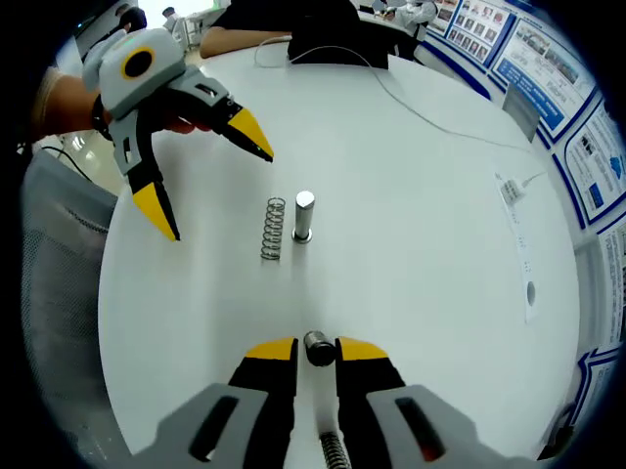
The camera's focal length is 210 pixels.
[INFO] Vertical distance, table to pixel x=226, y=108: 7.2 cm.
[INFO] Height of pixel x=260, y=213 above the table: 0.0 cm.
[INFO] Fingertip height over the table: 2.5 cm.
